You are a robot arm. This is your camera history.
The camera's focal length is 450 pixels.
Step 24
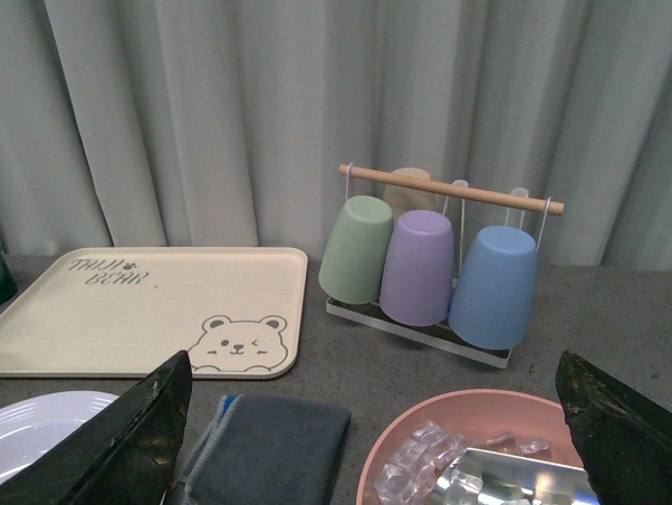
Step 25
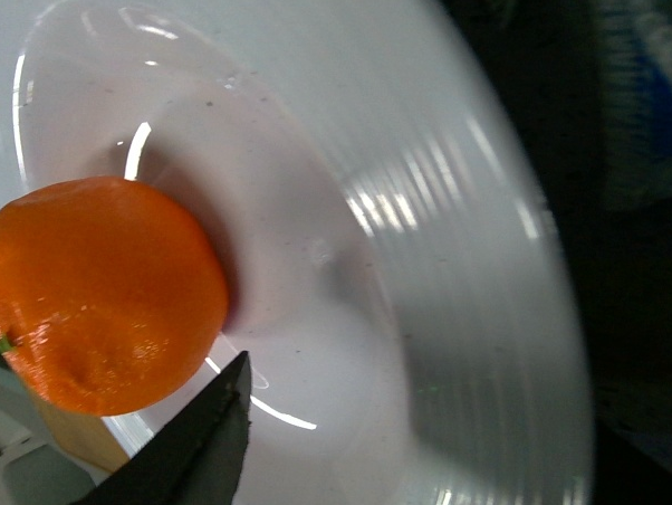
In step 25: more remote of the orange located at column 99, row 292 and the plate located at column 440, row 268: the orange
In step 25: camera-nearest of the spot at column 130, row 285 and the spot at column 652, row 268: the spot at column 652, row 268
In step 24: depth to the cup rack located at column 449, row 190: 503 mm
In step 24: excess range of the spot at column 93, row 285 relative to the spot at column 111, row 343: 103 mm
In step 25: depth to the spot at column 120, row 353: 117 mm
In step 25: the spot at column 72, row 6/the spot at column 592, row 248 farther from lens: the spot at column 72, row 6
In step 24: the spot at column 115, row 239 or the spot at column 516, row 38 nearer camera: the spot at column 516, row 38
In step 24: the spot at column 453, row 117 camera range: 586 mm
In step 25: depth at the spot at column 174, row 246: 128 mm
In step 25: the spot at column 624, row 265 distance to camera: 80 mm
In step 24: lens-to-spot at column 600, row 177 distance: 619 mm
